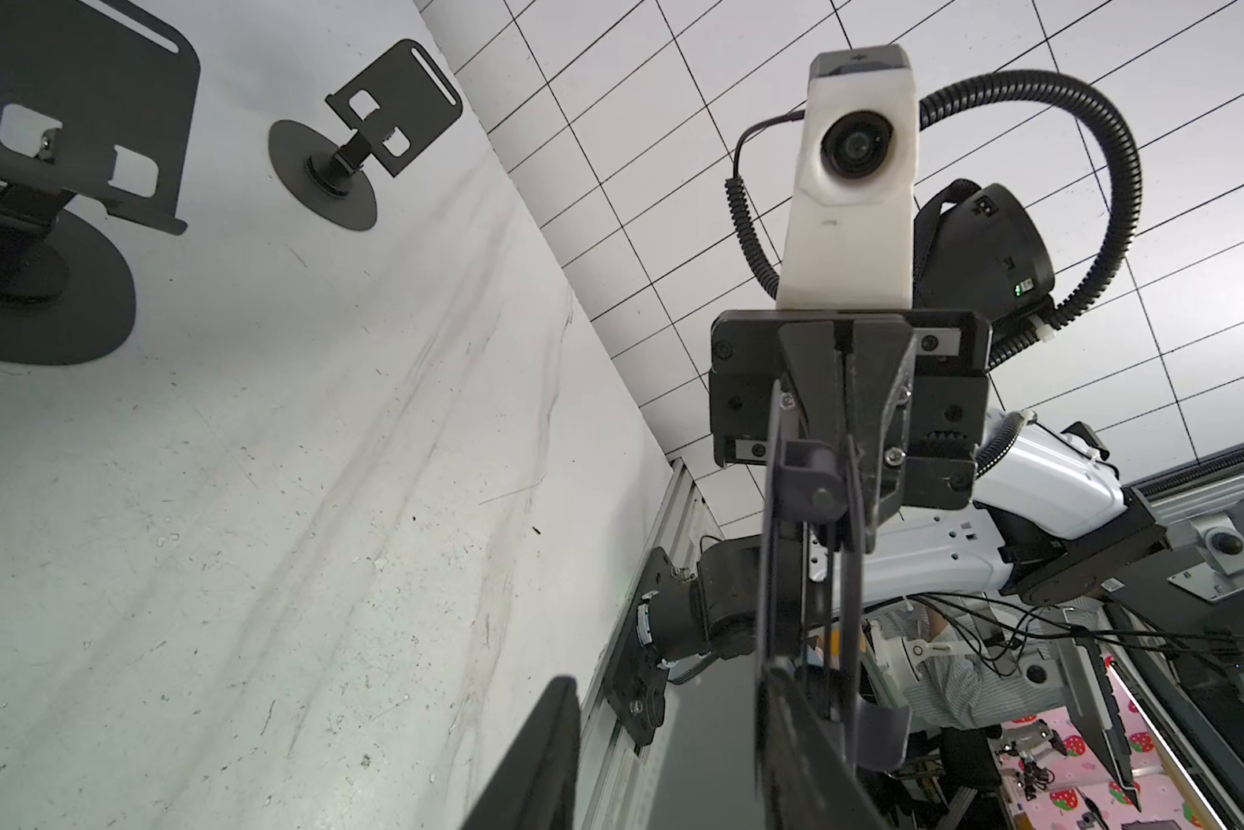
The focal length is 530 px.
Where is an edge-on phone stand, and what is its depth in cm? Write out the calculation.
Position in the image: (413, 96)
Endpoints: (295, 197), (444, 74)
Apparent size = √((444 − 295)² + (197 − 74)²) = 193 px
True size ≈ 14.0 cm
Distance = focal length × true size / apparent size = 530 × 14.0 / 193 = 38.4 cm
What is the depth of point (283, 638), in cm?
26.1
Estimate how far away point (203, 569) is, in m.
0.244
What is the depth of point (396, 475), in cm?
35.7
